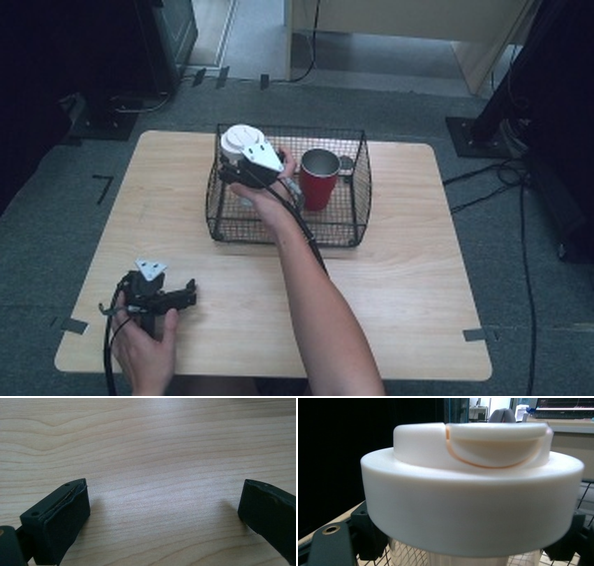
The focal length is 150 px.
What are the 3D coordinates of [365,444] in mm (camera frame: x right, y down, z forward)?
(-576, -267, 1083)

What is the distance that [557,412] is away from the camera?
1.35m

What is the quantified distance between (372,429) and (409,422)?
0.28m

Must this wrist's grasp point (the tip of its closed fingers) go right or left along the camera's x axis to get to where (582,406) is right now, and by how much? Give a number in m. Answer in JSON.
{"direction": "right", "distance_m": 1.172}

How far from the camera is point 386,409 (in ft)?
3.79

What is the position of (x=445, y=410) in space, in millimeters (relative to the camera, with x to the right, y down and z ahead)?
(0, -545, 1154)

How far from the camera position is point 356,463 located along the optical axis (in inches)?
41.12

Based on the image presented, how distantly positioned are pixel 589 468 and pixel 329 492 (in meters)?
1.81

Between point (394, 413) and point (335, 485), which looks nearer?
point (335, 485)

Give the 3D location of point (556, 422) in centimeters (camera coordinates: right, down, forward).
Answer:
(82.1, -43.9, 112.1)

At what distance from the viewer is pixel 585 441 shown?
1079mm

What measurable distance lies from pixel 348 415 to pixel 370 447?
243 millimetres

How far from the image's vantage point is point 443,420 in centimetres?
115.8

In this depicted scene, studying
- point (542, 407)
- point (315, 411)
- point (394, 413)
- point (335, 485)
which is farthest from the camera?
point (542, 407)

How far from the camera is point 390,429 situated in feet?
3.98

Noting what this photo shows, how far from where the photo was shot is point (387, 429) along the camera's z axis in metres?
1.21

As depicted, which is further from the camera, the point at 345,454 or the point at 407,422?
the point at 407,422

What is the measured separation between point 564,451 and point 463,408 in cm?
101.3

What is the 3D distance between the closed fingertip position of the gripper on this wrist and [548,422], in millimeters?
1373

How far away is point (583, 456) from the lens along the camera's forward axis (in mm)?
1116

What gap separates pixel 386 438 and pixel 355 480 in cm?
40.6

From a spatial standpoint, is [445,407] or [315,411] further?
[445,407]

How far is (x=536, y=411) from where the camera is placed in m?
1.41

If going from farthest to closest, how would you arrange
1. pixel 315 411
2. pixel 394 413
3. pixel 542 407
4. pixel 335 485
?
pixel 542 407, pixel 394 413, pixel 335 485, pixel 315 411

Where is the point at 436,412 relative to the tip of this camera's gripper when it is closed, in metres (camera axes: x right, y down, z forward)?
(-0.074, -0.503, 0.972)

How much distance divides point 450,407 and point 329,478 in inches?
40.80
